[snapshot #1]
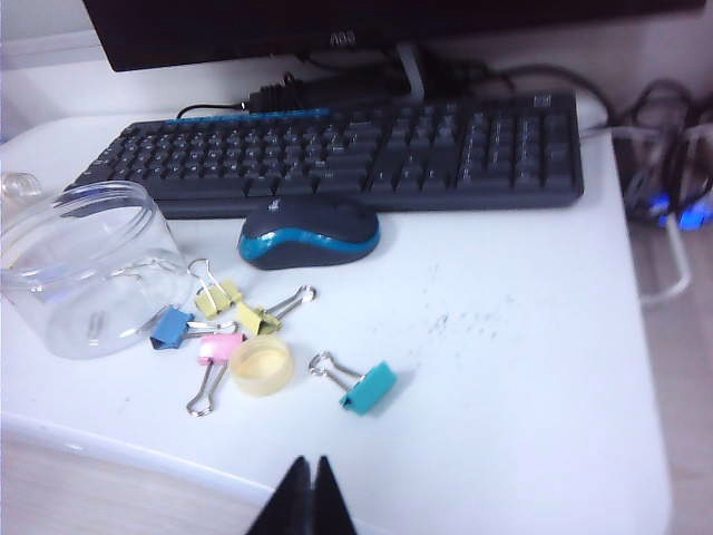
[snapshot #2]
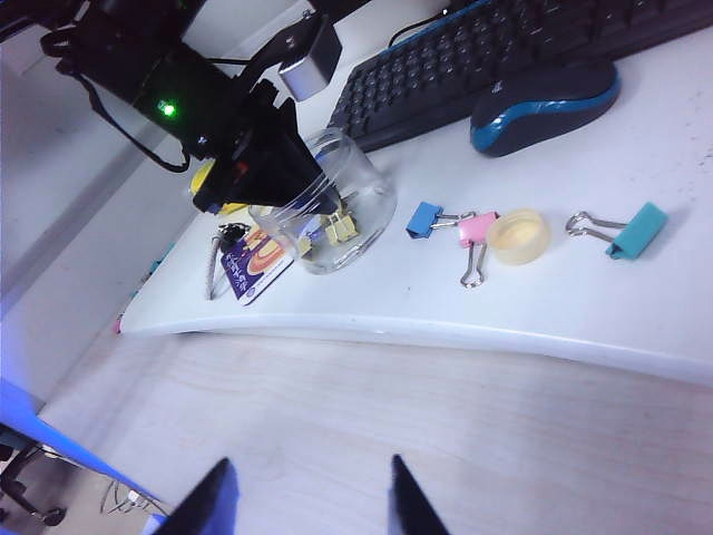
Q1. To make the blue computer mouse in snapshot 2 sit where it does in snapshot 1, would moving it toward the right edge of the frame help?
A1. No.

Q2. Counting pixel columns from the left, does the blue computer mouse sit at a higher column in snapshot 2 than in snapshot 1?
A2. Yes.

